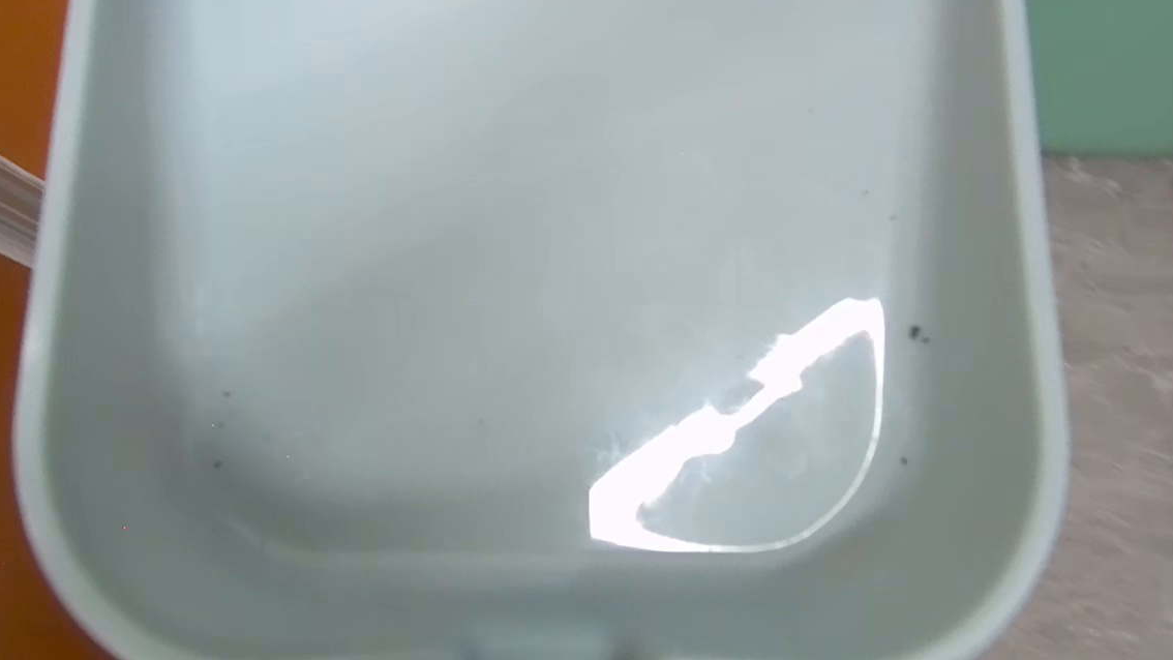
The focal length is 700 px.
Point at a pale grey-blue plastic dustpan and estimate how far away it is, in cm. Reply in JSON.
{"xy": [538, 377], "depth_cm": 10.7}
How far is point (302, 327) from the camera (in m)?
0.107
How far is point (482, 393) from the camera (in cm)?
10.6
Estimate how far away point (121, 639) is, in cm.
7.4
